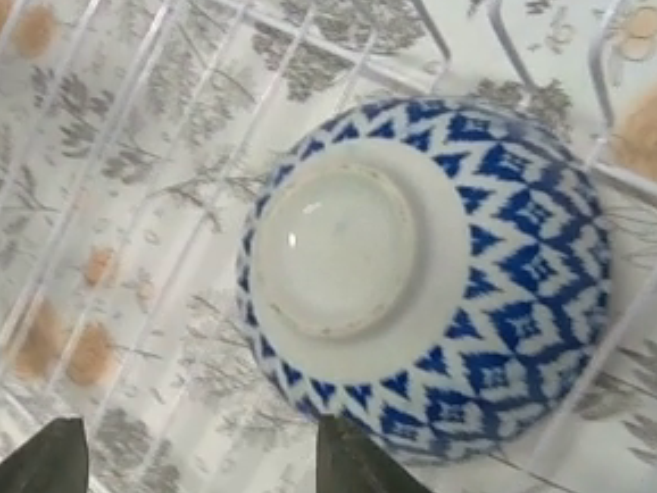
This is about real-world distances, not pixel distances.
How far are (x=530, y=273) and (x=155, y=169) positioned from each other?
0.664ft

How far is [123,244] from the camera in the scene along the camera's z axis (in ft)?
1.287

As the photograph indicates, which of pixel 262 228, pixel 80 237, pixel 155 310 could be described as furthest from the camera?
pixel 80 237

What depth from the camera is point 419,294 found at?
0.771 ft

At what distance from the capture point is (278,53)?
371 mm

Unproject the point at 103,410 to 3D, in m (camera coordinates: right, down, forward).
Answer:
(-0.098, 0.071, 0.376)

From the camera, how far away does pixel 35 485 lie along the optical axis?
103mm

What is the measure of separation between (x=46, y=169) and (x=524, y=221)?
0.267 m

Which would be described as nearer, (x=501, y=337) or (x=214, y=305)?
(x=501, y=337)

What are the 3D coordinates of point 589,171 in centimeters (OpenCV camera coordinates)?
(8.1, -2.3, 29.6)

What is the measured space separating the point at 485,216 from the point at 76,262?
0.228 meters

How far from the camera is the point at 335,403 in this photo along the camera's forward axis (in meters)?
0.254

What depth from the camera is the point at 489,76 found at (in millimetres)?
322

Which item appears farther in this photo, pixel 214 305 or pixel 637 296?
pixel 214 305

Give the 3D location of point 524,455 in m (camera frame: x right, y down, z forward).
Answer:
(0.061, 0.066, 0.285)

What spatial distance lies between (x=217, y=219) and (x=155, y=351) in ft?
0.201

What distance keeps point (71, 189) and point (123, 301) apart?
0.215 feet

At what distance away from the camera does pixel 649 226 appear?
28.5 centimetres

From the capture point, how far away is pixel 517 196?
0.245m

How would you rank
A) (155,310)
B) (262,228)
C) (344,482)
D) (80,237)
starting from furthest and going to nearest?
1. (80,237)
2. (155,310)
3. (262,228)
4. (344,482)

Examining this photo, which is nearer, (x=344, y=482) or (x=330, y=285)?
(x=344, y=482)

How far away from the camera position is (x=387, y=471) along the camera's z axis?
0.374ft

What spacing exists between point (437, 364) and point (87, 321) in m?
0.208
